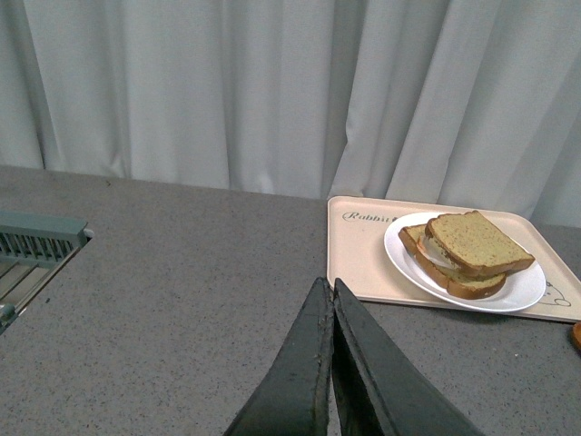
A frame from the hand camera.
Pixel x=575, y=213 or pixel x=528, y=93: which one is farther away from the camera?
pixel x=575, y=213
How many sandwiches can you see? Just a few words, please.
Just one sandwich.
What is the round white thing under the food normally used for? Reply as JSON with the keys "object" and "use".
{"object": "plate", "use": "serving and holding food"}
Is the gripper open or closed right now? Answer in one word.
Closed
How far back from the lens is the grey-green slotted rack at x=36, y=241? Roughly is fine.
roughly 58cm
